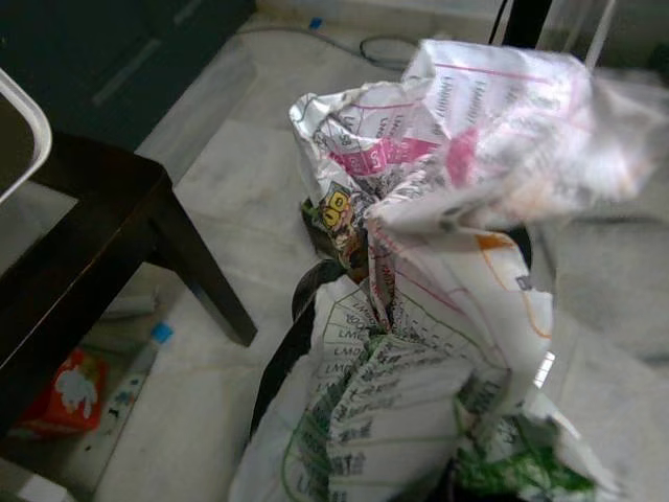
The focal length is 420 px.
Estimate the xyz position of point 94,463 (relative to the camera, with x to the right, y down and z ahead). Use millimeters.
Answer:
(-375, 335, 662)

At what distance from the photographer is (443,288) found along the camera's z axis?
6.6 cm

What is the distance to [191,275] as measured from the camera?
1.756 feet

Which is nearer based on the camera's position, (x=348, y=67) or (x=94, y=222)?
(x=94, y=222)

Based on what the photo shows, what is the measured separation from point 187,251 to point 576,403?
617mm

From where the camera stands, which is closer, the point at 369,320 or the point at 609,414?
the point at 369,320

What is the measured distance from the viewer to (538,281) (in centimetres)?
76.8

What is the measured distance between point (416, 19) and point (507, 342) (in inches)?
49.47

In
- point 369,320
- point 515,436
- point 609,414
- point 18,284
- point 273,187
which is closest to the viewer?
point 515,436

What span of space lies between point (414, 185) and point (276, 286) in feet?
2.45

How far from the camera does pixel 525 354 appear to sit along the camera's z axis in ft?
0.20

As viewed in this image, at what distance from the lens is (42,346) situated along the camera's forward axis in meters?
0.34

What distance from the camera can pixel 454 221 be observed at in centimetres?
6.7

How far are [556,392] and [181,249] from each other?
23.57 inches

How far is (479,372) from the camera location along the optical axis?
61 mm

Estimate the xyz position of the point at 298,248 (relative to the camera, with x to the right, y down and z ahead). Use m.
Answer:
(-0.074, 0.000, 0.853)

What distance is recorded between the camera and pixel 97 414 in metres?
0.69

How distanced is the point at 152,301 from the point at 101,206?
0.46 meters

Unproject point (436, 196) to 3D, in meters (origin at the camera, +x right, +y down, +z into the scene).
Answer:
(0.018, -0.009, 0.077)

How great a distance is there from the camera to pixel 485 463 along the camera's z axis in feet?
0.18

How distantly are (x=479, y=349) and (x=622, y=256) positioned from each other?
0.90 meters

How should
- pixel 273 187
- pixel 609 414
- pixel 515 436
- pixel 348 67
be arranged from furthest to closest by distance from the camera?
pixel 348 67, pixel 273 187, pixel 609 414, pixel 515 436
